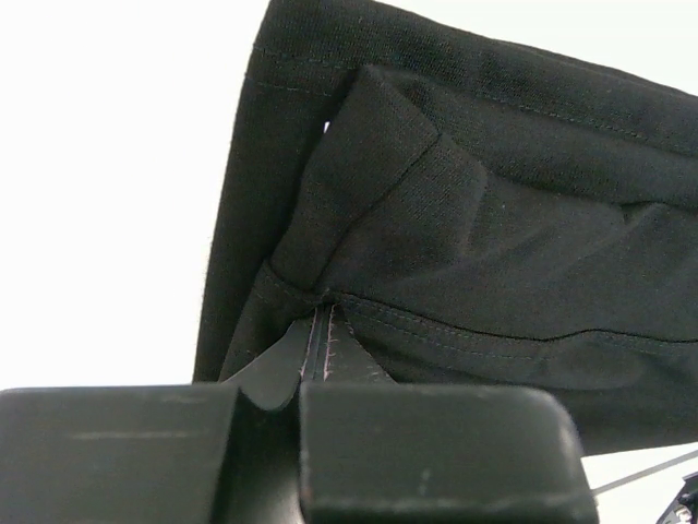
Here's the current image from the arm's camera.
(1) Of pixel (648, 194) and pixel (283, 490), which has the smaller depth?
Solution: pixel (283, 490)
(2) Depth of pixel (292, 57) from the viewer? No need to be exact. Write numbers in words.
Solution: one hundred seven millimetres
(3) How far is pixel (337, 76) from where the picture was taken? No need to be exact. Write numbers in words.
Solution: one hundred fourteen millimetres
(4) Need depth of pixel (223, 115) from the camera. No need to be exact. Write numbers in words.
Solution: one hundred nine millimetres
